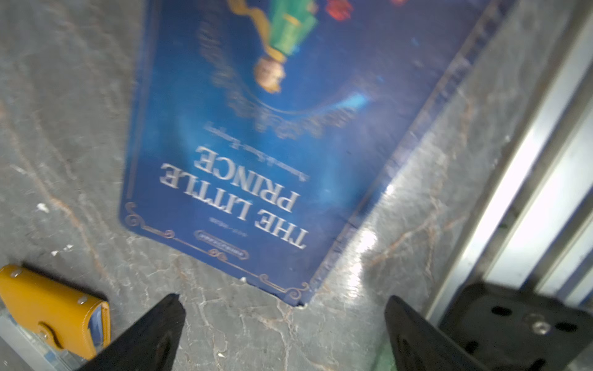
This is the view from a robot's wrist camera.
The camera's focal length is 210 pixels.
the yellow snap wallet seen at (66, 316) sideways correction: Left: 8.1 inches
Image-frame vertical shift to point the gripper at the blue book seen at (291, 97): Up
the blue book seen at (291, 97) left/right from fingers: Right: 0.2 inches
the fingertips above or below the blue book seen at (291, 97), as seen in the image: Below
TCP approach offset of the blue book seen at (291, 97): 2.2 inches
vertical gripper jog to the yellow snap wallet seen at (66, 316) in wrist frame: Down: 4.1 inches
